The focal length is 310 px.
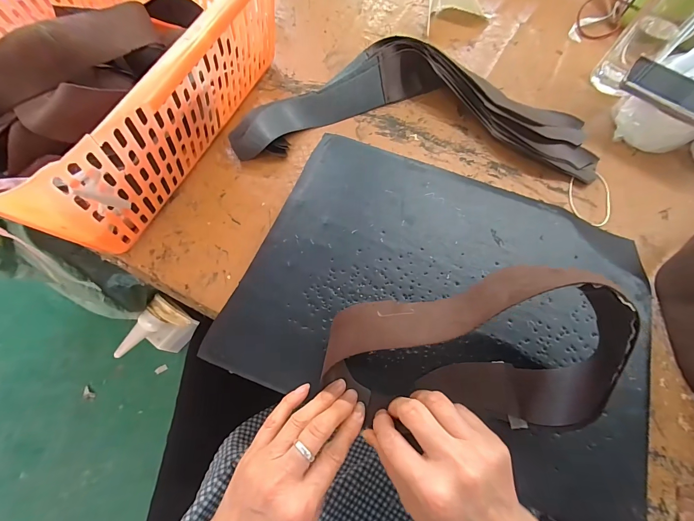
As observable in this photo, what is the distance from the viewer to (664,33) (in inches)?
16.91

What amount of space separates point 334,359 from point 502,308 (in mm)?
138

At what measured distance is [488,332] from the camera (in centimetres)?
31.8

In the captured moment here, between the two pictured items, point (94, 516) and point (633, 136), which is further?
point (94, 516)

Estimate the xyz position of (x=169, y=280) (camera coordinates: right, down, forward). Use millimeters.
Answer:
(-196, 22, 347)

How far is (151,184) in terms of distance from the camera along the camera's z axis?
33.1 cm

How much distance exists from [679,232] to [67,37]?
28.71 inches

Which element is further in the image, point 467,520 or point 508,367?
point 508,367

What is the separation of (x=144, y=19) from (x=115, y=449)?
1037mm

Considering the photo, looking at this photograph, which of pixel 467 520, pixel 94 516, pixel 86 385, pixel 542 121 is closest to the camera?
pixel 467 520

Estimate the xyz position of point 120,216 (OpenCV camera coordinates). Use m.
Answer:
(-0.225, -0.044, 0.312)

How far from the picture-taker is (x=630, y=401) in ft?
0.958

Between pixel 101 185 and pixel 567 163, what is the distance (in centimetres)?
53.9

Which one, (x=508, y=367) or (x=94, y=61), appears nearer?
(x=508, y=367)

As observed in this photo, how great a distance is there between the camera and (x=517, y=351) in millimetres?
311

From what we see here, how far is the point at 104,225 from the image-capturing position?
30.1 cm

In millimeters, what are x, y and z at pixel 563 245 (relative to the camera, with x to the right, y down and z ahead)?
(247, -17, 358)

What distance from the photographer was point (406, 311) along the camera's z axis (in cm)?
26.8

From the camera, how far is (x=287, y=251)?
1.133 ft

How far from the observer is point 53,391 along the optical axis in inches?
36.04

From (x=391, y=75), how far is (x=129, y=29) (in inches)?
12.93

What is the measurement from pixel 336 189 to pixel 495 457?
0.299 metres

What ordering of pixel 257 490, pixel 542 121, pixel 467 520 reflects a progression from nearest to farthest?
pixel 467 520 < pixel 257 490 < pixel 542 121
